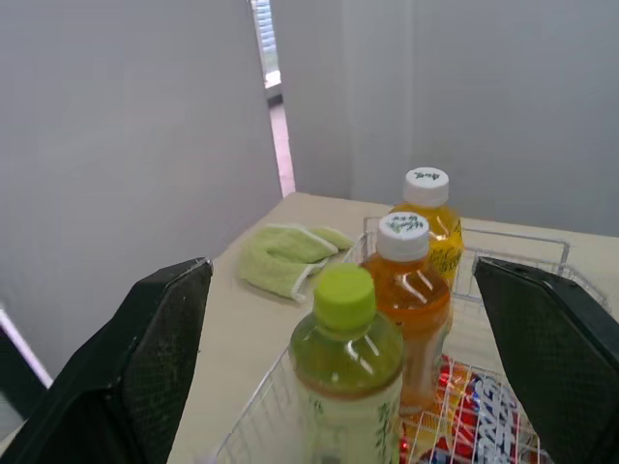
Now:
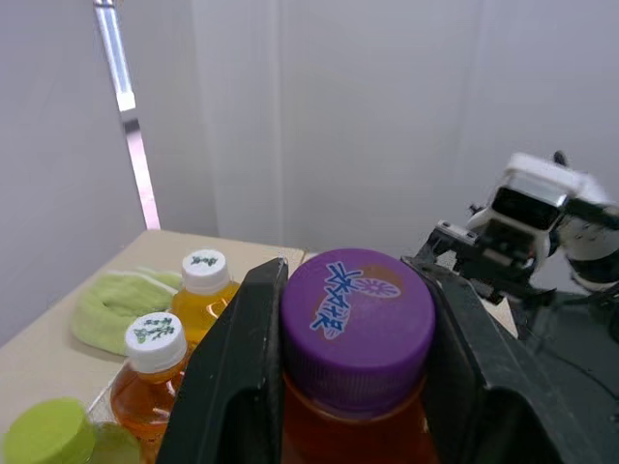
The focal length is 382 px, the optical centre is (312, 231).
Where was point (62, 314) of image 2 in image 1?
[226, 263]
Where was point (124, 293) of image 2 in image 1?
[286, 242]
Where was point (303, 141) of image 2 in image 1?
[440, 109]
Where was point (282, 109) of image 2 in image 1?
[421, 77]
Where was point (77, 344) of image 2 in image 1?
[243, 287]
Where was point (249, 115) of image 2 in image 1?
[386, 84]
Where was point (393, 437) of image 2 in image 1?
out of view
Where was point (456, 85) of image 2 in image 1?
out of view
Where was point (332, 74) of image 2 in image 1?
[477, 36]
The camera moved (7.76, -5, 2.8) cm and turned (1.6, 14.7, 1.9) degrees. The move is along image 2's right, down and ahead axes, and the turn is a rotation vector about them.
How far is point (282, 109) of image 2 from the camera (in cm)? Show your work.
In image 1: (421, 77)
Lens distortion: small
Without the rotation = (421, 77) rotated by (-1.6, -14.7, -1.9) degrees = (315, 93)
Shift in x = 315 - 282 = 33 px
Pixels from centre = 315 - 312 = 3 px
Depth = (focal length * move right - pixels from centre * move ahead) / shift = (382 * 7.76 - 3 * 2.8) / 33 = (2964.32 - 8.4) / 33 = 2955.92 / 33 = 89.6 cm
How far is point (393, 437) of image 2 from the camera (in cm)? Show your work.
In image 1: out of view, so can't triangulate
Depth by eye ~ 7.5 cm
